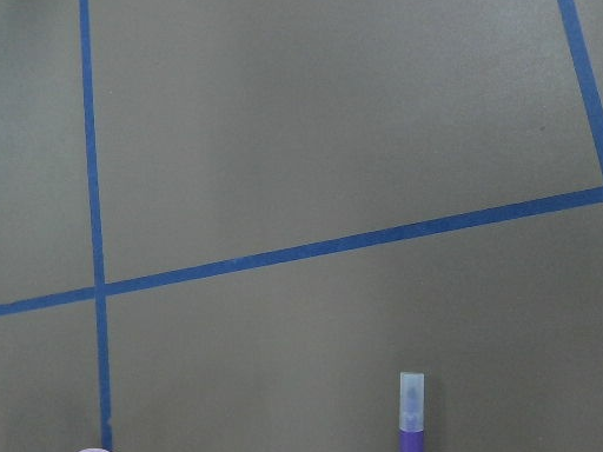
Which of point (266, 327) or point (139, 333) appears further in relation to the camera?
point (139, 333)

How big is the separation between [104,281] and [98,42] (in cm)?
21.9

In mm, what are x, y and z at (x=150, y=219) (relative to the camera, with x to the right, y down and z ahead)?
(-124, -6, 455)

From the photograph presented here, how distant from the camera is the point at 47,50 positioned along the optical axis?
0.521 m

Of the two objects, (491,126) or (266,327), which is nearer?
(491,126)

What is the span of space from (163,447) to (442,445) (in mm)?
208

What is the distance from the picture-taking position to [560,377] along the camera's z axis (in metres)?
0.335

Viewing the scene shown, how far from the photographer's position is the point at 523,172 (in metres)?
0.358

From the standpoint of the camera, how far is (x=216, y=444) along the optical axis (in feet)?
1.336

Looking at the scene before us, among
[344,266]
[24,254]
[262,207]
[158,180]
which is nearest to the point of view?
[344,266]

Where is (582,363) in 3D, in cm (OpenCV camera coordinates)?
(17.4, 8.5, 33.1)

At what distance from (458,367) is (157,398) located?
230 millimetres

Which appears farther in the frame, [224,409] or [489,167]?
[224,409]

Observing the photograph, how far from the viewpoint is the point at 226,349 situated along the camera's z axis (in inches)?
16.34

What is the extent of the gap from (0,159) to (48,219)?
0.286 ft

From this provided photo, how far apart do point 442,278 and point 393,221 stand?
0.170ft

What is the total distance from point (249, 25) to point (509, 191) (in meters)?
0.250

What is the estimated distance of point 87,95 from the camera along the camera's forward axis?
496 millimetres

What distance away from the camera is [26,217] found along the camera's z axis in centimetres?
50.0

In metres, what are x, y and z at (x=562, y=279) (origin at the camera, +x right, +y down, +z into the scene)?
(0.167, 0.034, 0.342)

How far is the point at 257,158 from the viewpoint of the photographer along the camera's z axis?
428mm

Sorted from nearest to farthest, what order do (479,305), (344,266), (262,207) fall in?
(479,305)
(344,266)
(262,207)

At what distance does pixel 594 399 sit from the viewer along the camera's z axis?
327 mm
